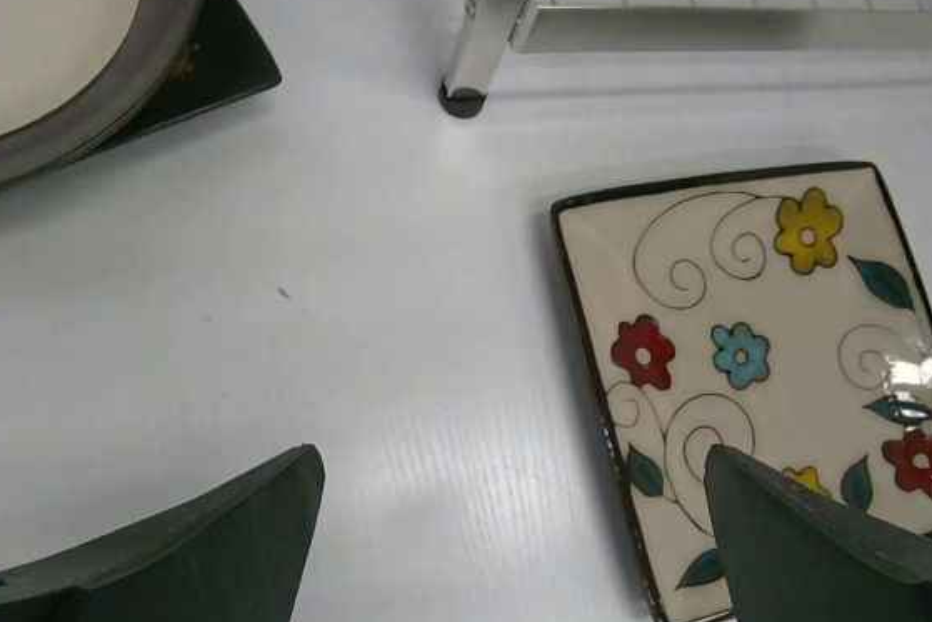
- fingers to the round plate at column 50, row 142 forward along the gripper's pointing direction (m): 0.133
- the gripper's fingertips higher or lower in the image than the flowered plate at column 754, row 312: lower
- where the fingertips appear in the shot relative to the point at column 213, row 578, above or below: above
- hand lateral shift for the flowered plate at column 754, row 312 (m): 0.125 right
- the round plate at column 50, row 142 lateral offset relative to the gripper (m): 0.167 left
